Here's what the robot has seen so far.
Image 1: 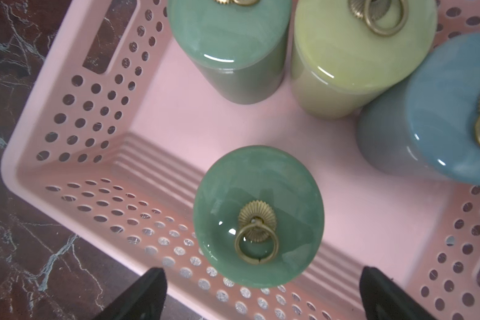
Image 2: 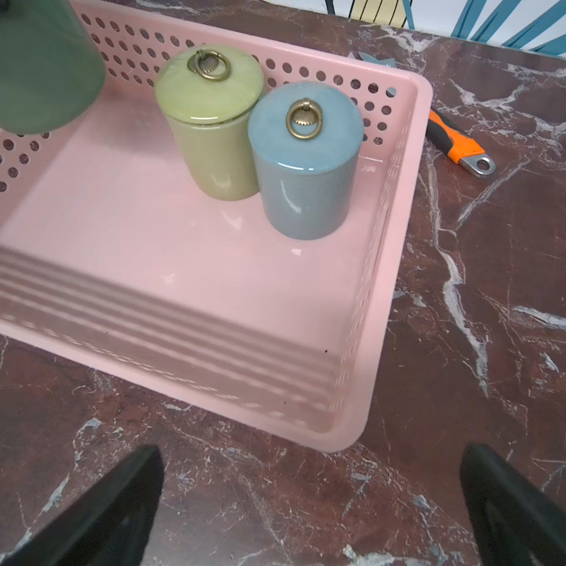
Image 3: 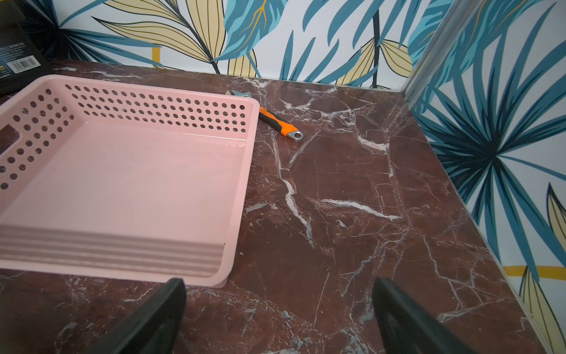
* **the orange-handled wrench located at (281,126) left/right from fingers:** Right by 0.2 centimeters.
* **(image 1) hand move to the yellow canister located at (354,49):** Right by 5.0 centimeters; up by 8.8 centimeters; forward by 6.4 centimeters.
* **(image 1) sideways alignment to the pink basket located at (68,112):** Left by 15.1 centimeters.
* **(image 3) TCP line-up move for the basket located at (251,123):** Left by 4.1 centimeters; up by 2.0 centimeters.
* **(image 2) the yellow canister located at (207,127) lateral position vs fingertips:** Left by 7.4 centimeters.
